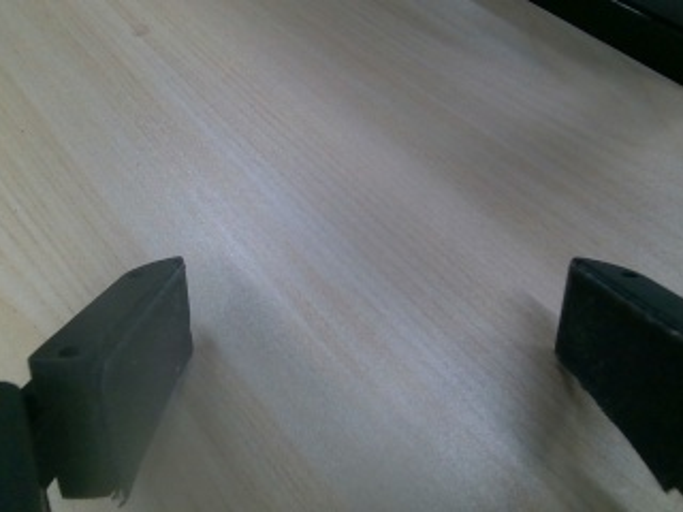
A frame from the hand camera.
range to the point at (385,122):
13 cm
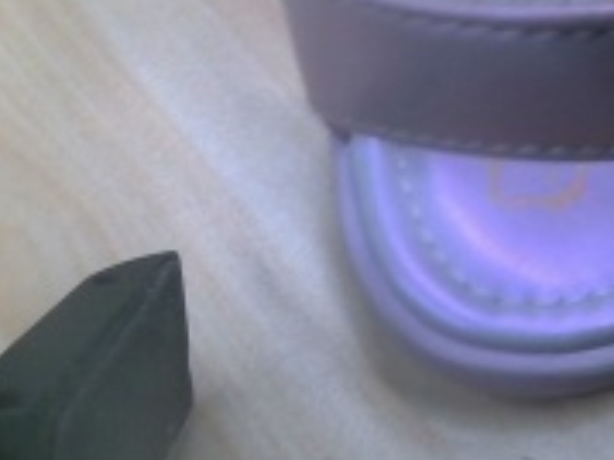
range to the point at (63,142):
14 cm
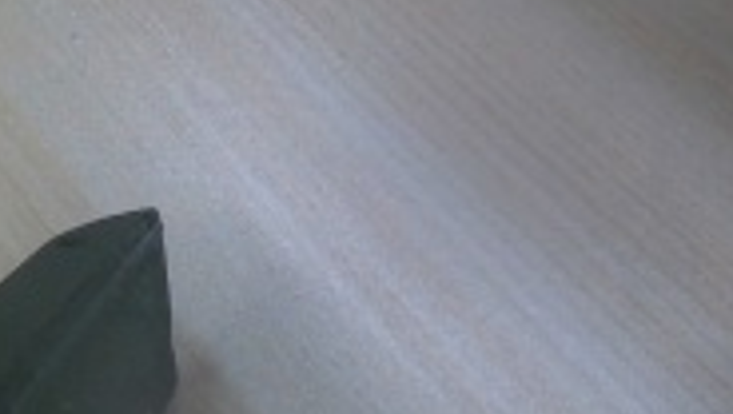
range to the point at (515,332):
10 cm
